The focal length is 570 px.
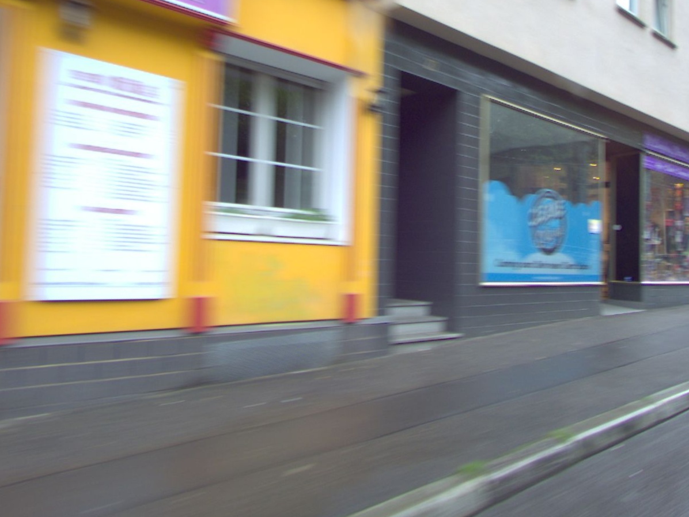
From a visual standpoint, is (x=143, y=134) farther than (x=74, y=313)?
Yes

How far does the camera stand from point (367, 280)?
594cm

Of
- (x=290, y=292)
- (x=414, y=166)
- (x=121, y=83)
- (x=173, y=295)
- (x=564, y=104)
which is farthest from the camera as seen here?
(x=564, y=104)

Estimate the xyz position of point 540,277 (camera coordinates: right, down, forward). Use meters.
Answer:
(2.75, 0.25, 8.07)

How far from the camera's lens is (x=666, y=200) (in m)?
13.2

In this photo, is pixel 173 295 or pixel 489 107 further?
pixel 489 107

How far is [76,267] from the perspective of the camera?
13.5 feet

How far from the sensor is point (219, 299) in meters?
4.89

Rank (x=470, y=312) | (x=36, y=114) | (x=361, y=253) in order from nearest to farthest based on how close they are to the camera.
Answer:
(x=36, y=114)
(x=361, y=253)
(x=470, y=312)

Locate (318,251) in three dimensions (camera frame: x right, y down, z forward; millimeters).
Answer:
(-249, -73, 5553)

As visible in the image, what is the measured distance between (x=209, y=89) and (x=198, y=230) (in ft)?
3.71

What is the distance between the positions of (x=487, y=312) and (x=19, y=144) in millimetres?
5498

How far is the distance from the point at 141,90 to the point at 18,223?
4.27 feet

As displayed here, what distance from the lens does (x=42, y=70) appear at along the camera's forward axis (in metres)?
3.95

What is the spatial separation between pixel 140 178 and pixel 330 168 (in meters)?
2.18

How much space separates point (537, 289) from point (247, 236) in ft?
14.9

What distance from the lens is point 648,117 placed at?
9418mm

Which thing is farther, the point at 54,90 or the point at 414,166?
the point at 414,166

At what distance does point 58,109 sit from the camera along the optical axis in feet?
13.2

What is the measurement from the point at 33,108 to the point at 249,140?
14.2 ft

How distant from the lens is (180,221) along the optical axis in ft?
15.3

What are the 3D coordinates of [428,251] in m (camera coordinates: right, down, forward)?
(1.08, -0.09, 7.37)

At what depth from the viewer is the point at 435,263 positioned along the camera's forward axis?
7247 mm
